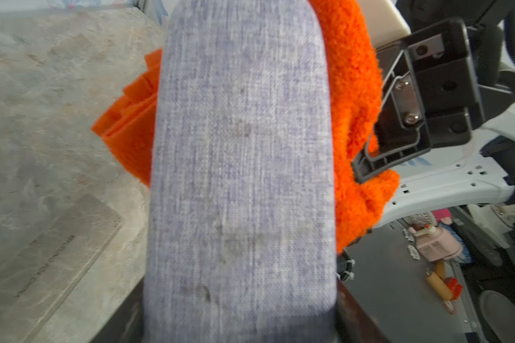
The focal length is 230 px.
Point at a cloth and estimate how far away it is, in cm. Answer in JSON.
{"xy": [240, 270], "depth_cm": 6.4}
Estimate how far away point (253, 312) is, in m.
0.063
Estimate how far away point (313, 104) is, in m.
0.071
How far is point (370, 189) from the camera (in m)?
0.115
